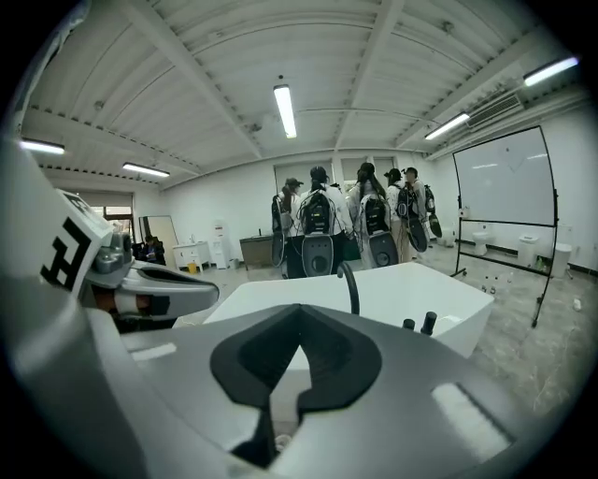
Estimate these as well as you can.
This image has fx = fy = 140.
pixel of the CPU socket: no CPU socket visible
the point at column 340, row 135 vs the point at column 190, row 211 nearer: the point at column 340, row 135
